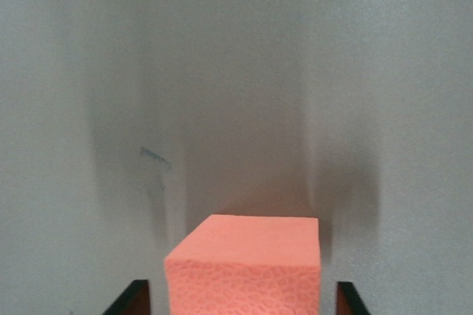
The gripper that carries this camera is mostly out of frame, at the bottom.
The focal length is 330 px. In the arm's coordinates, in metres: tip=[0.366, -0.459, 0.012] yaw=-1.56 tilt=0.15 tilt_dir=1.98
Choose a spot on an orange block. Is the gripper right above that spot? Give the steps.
Orange block: pixel (244, 300)
Where the gripper would land: (243, 300)
Gap right in the picture: about 0.009 m
Gap up in the picture: about 0.024 m
Picture right, in the arm's axes = (cos(yaw), sin(yaw)) = (cos(-1.56), sin(-1.56)) = (0.011, -1.000)
Picture up, in the arm's axes = (-sin(yaw), cos(yaw)) = (1.000, 0.011)
Move = gap right * picture right + gap up * picture up = 0.009 * (0.011, -1.000) + 0.024 * (1.000, 0.011) = (0.024, -0.009) m
New position = tip + move = (0.366, -0.459) + (0.024, -0.009) = (0.390, -0.468) m
Distance to move = sqrt(0.024^2 + (-0.009)^2) = 0.026 m
Lined up (within 0.02 m)? 0.026 >= 0.02, so no
